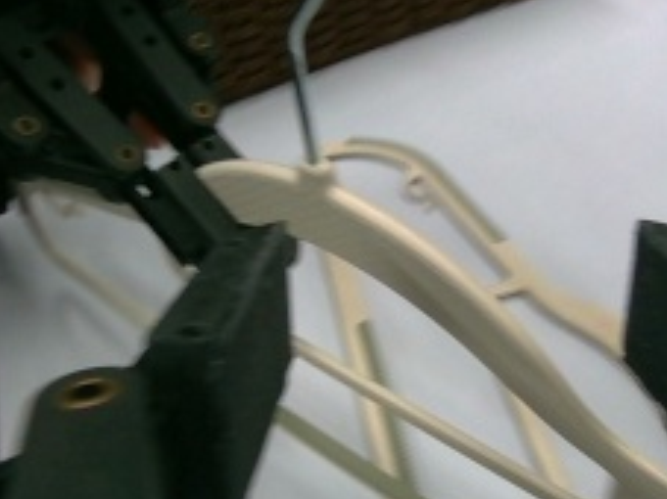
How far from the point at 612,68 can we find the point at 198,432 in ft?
1.246

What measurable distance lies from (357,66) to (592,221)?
20.4 centimetres

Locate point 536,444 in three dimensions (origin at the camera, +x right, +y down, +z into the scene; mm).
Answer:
(74, 71, 229)

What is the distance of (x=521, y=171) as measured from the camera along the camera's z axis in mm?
331

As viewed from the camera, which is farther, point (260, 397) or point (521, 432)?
point (521, 432)

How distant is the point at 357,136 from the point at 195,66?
0.193 metres

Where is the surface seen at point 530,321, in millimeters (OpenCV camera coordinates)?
(84, 31, 267)

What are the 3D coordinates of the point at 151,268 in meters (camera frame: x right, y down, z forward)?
(-0.090, 0.009, 0.334)

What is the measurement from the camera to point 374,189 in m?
0.343

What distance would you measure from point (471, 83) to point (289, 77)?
120mm

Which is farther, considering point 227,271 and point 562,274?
point 562,274

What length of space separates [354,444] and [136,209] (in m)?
0.127

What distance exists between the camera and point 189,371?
7.5 cm

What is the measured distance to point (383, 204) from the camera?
13.15 inches

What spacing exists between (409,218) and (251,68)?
158 mm

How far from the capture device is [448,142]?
35.8 cm

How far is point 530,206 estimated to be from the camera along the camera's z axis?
312 millimetres

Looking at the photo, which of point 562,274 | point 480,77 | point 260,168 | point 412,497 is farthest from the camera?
point 480,77

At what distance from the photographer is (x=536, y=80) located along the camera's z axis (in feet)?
1.259

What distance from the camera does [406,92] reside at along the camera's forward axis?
1.306ft

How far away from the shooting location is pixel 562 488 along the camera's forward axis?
0.210 meters

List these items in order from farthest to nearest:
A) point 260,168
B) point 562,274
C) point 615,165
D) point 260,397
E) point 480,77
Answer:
point 480,77 → point 615,165 → point 562,274 → point 260,168 → point 260,397
